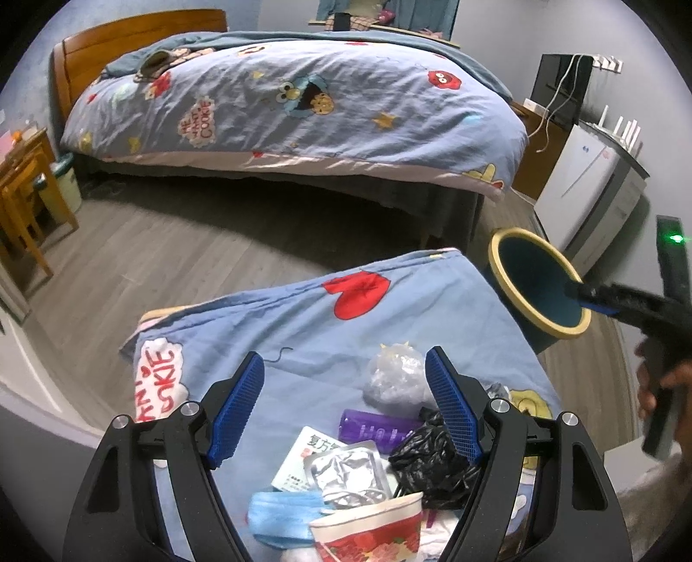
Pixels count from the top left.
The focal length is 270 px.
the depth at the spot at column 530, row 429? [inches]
2.4 in

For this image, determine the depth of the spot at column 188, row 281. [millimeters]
611 mm

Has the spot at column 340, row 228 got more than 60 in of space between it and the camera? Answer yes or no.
no

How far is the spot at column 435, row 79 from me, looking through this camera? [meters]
0.419 m

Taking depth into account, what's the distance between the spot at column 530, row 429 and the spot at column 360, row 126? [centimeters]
58.8 cm

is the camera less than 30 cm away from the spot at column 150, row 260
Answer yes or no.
no

